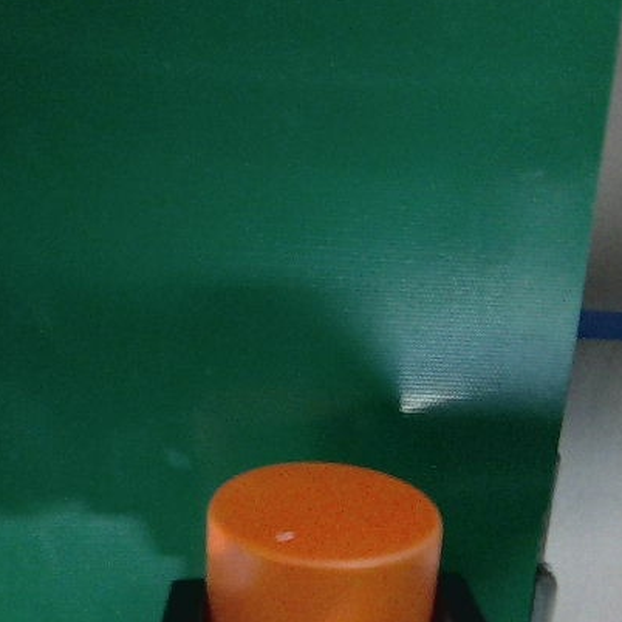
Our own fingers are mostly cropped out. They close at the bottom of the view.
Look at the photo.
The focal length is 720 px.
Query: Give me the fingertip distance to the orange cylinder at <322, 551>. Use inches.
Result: 1.5 in
